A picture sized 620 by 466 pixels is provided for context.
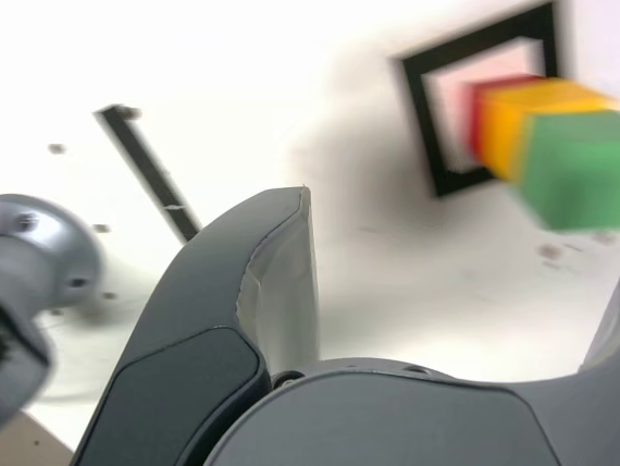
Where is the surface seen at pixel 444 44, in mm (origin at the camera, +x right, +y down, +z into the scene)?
(80, -113, 253)

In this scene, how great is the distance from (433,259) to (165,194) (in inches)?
8.35

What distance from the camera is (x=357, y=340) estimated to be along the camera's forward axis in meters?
0.39

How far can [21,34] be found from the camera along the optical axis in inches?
9.84

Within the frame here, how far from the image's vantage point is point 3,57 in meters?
0.26

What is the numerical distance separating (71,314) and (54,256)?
0.09 m

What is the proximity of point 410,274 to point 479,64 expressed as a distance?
165mm

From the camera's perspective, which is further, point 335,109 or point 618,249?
point 618,249

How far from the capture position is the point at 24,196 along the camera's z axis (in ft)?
1.01

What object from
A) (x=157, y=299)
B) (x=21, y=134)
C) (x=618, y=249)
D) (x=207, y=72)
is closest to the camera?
(x=157, y=299)

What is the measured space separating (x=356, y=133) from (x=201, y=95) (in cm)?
10.3

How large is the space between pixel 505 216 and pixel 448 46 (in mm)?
134

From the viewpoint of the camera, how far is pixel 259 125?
11.05 inches

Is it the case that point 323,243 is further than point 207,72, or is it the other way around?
point 323,243

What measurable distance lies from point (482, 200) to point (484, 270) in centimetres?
6.6

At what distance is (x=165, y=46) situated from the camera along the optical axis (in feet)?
0.83

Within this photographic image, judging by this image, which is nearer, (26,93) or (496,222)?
(26,93)

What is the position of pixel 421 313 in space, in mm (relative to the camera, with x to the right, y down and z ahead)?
(97, 70, 371)

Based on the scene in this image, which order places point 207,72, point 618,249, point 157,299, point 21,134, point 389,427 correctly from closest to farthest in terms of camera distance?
point 389,427, point 157,299, point 207,72, point 21,134, point 618,249

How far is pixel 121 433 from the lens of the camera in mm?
60

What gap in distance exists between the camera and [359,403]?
0.187 feet

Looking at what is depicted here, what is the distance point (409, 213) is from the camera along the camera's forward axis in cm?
31.7

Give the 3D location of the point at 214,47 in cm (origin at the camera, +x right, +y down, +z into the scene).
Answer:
(-5.8, -11.2, 25.5)
